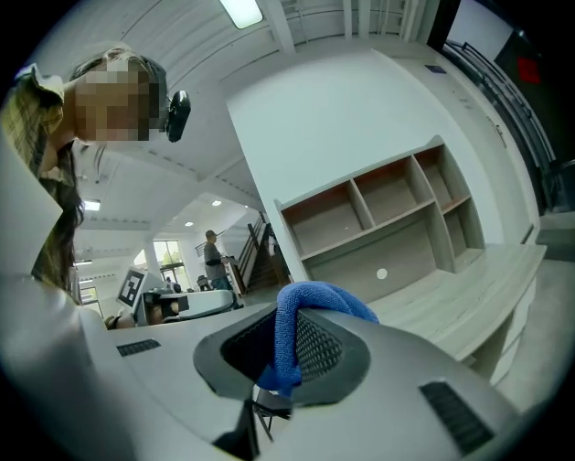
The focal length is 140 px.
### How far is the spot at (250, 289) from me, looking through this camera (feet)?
12.9 ft

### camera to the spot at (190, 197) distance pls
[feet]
7.3 ft

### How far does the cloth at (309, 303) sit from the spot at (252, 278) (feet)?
14.3 ft

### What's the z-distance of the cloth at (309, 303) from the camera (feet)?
0.3 ft

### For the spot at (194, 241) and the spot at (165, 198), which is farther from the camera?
the spot at (194, 241)

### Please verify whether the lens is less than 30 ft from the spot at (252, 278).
yes

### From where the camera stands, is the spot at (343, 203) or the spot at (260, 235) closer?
the spot at (343, 203)

